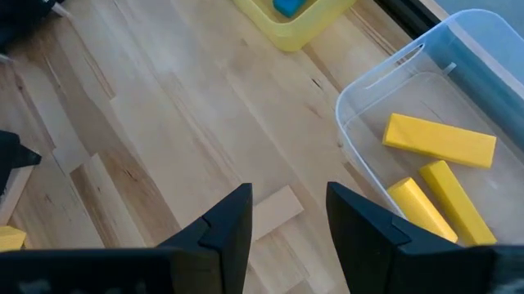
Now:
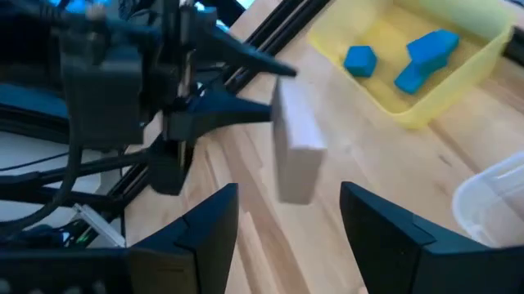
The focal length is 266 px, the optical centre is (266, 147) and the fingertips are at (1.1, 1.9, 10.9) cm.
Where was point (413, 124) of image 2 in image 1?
[291, 42]
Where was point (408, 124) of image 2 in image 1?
[286, 43]
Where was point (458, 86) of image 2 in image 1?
[331, 7]
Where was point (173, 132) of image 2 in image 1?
out of view
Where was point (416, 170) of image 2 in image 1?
[291, 93]
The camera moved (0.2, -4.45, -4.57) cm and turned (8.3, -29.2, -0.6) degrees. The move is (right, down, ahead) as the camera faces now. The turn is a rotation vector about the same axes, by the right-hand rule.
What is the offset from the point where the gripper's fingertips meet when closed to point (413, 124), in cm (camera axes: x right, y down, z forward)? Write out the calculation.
In image 1: (291, 42)
Lens distortion: small
Without the rotation = (291, 42) rotated by (-8.3, 29.2, 0.6) degrees = (445, 70)
Shift in y = 70 - 124 = -54 px
Pixels from centre = 70 - 147 = -77 px
Depth = (focal length * move down - pixels from centre * move ahead) / shift = (266 * (-4.45) - (-77) * (-4.57)) / (-54) = (-1183.7 - 351.89) / (-54) = -1535.59 / (-54) = 28.4 cm
Right of the camera ≈ 16.0 cm
Down from the camera ≈ -2.5 cm
From the fingertips = (right, down, depth) - fingertips = (16.0, -2.5, 28.4) - (1.1, 1.9, 10.9) = (14.9, -4.4, 17.5) cm
Would the fingertips close on that exact spot? no
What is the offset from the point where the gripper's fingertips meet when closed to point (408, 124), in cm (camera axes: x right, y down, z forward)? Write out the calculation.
In image 1: (286, 43)
Lens distortion: small
Without the rotation = (286, 43) rotated by (-8.3, 29.2, 0.6) degrees = (438, 72)
Shift in y = 72 - 124 = -52 px
Pixels from centre = 72 - 147 = -75 px
Depth = (focal length * move down - pixels from centre * move ahead) / shift = (266 * (-4.45) - (-75) * (-4.57)) / (-52) = (-1183.7 - 342.75) / (-52) = -1526.45 / (-52) = 29.4 cm
Right of the camera = (x - centre x) * depth / focal length = (408 - 266) * 29.4 / 266 = 15.7 cm
Down from the camera = (y - centre y) * depth / focal length = (124 - 147) * 29.4 / 266 = -2.5 cm
From the fingertips = (right, down, depth) - fingertips = (15.7, -2.5, 29.4) - (1.1, 1.9, 10.9) = (14.6, -4.4, 18.5) cm
Would the fingertips close on that exact spot? no
